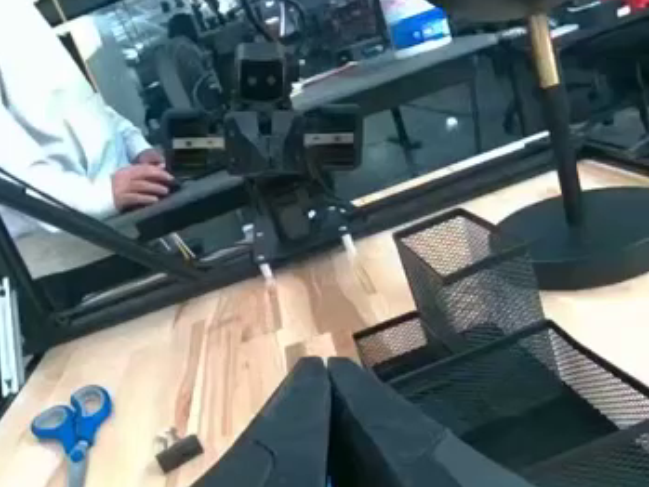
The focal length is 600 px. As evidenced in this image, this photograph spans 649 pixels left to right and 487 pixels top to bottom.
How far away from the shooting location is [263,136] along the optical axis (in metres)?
0.558

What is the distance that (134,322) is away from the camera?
0.744 metres

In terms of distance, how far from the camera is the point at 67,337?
0.759 metres

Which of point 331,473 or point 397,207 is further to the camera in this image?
point 397,207

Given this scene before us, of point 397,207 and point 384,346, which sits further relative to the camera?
point 397,207

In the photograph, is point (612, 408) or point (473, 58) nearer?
point (612, 408)

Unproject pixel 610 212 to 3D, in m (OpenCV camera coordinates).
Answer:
(0.240, -0.025, 0.533)

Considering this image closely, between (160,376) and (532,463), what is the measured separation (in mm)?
369

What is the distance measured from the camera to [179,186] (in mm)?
1138

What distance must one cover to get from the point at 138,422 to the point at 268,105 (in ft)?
1.046

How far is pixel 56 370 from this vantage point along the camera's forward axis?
674mm

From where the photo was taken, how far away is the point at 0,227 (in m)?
0.720

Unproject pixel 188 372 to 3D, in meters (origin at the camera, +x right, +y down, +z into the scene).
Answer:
(-0.131, 0.124, 0.566)

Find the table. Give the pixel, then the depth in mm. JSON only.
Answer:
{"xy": [209, 359], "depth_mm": 578}

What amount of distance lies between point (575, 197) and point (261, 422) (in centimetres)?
50.9

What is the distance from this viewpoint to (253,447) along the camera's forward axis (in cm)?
6.9

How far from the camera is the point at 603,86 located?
3494mm

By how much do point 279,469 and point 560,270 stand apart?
466mm
